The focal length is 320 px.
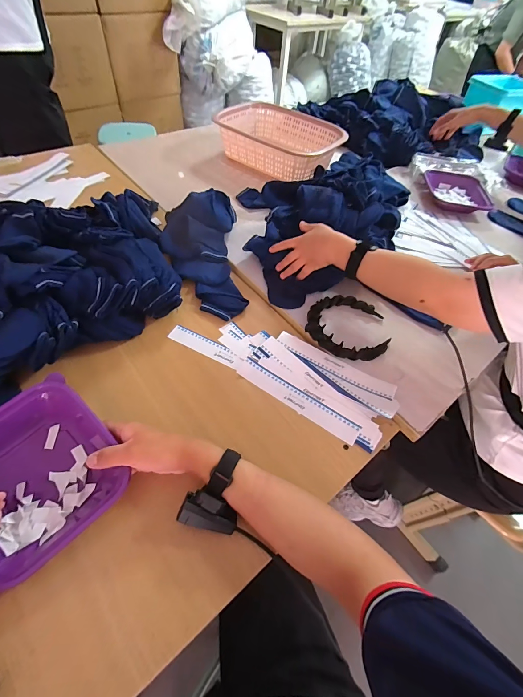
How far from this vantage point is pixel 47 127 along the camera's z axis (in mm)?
1250

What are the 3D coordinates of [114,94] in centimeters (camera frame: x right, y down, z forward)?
(-94.6, -164.2, 204.3)

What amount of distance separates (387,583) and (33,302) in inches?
22.66

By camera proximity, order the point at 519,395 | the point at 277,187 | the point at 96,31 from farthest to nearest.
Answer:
the point at 96,31
the point at 277,187
the point at 519,395

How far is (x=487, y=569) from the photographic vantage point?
0.998 m

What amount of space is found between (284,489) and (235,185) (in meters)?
0.853

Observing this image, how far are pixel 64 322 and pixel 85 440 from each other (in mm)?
173

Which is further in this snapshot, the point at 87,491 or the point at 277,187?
the point at 277,187

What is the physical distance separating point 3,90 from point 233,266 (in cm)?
116.5

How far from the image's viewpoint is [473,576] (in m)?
1.021

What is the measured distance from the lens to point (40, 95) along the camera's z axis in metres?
1.176

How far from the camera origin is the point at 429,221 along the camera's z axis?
33.81 inches

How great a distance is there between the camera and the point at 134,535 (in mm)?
383

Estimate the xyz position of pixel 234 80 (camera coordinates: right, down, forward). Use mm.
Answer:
(-189, -1880, 2220)

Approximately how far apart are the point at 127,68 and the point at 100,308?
2315 mm

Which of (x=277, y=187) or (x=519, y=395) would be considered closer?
(x=519, y=395)

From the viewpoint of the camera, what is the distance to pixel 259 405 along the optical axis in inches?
20.21

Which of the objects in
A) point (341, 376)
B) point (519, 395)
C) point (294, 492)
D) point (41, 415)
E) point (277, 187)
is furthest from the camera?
point (277, 187)

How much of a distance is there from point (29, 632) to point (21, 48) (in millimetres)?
1578

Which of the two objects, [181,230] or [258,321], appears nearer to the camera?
[258,321]

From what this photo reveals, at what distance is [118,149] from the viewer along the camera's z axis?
1.004m

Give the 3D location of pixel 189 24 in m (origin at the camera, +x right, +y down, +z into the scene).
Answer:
(-0.428, -1.931, 1.885)

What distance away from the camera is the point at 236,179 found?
94.9 cm
